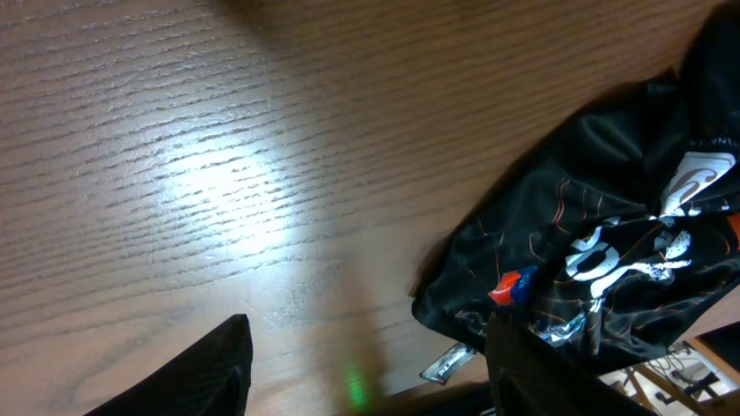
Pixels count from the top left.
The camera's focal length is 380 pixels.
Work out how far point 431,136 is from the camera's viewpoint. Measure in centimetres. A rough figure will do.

18 centimetres

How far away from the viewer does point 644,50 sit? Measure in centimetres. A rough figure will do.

18 centimetres

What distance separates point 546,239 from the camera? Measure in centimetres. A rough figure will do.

24 centimetres

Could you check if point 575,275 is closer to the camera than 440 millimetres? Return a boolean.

true

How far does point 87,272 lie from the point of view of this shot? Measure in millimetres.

171 millimetres

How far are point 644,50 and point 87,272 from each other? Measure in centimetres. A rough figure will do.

28 centimetres

